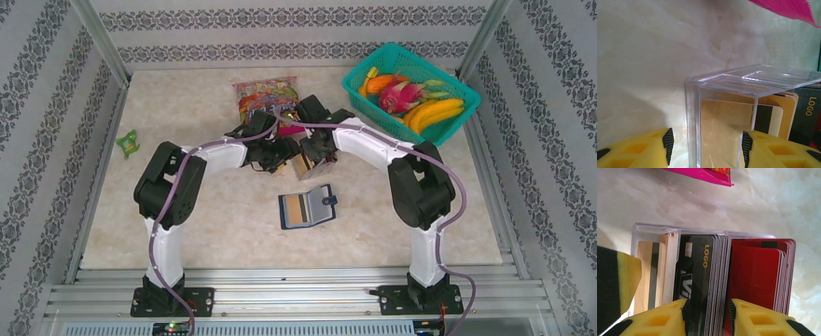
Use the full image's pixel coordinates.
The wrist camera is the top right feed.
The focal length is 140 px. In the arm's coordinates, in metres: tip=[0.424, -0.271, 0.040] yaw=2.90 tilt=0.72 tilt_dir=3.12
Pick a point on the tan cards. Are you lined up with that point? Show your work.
Tan cards: at (724, 119)
Spot straight below the gripper: (689, 121)
Gap right in the image: about 0.012 m
Gap up in the image: about 0.009 m
Image right, in the arm's axes = (cos(yaw), sin(yaw)) = (cos(2.90), sin(2.90)) = (-0.971, 0.239)
Image up, in the arm's axes = (-sin(yaw), cos(yaw)) = (-0.239, -0.971)
Move = gap right * image right + gap up * image up = 0.012 * (-0.971, 0.239) + 0.009 * (-0.239, -0.971) = (-0.014, -0.006) m
Target = tip + move = (0.424, -0.271) + (-0.014, -0.006) = (0.410, -0.277) m
Distance to move = sqrt((-0.014)^2 + (-0.006)^2) = 0.015 m
Lined up (within 0.02 m)? 0.015 < 0.02, so yes
